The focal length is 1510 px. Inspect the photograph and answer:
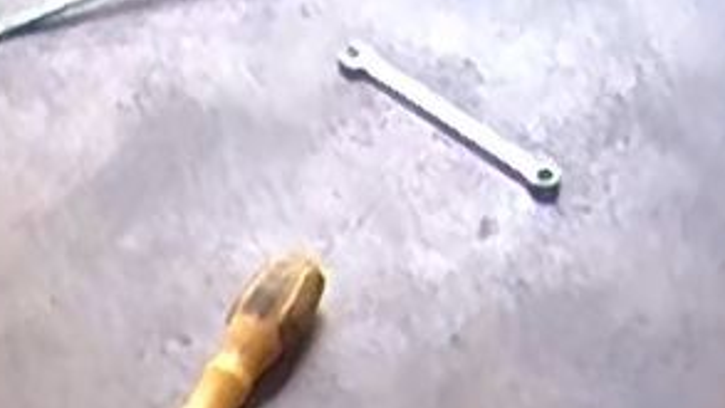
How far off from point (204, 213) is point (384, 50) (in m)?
0.171

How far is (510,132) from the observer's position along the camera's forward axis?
0.868m

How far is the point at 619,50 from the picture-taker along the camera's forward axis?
2.987ft

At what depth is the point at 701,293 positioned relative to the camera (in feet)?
2.510

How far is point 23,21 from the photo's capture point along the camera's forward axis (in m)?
0.941

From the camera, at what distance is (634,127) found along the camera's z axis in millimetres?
872

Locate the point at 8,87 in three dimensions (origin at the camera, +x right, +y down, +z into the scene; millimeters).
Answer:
(-211, -69, 899)

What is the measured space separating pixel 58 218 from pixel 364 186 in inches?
6.65

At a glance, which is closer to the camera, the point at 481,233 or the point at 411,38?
the point at 481,233

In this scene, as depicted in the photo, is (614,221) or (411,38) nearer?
(614,221)

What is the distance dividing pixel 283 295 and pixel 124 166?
158 millimetres

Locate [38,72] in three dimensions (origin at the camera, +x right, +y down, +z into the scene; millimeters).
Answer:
(-194, -78, 905)

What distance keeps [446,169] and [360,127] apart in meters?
0.059

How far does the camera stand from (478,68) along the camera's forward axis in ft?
2.968

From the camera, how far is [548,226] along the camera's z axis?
81.0 centimetres

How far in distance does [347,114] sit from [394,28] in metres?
0.086

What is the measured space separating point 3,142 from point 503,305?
0.304 metres

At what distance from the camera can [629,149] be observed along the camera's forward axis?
0.856 meters

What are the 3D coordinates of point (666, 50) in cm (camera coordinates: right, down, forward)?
(18.3, -9.2, 91.1)

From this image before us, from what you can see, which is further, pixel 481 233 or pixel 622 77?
pixel 622 77

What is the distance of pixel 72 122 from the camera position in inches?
34.45
